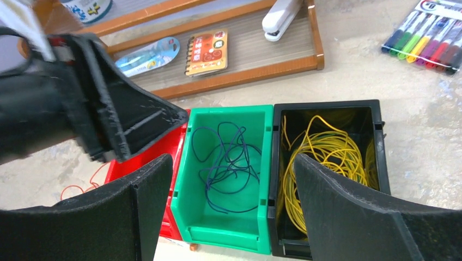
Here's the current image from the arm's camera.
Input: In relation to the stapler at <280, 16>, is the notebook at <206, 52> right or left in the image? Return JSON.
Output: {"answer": "left"}
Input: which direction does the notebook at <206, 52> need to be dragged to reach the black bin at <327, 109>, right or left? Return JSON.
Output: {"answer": "right"}
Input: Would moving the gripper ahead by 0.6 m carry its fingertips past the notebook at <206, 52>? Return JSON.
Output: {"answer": true}
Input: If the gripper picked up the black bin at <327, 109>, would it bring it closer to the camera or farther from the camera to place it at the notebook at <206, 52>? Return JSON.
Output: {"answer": "farther"}
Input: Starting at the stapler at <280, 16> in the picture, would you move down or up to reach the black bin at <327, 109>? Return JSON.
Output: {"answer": "down"}
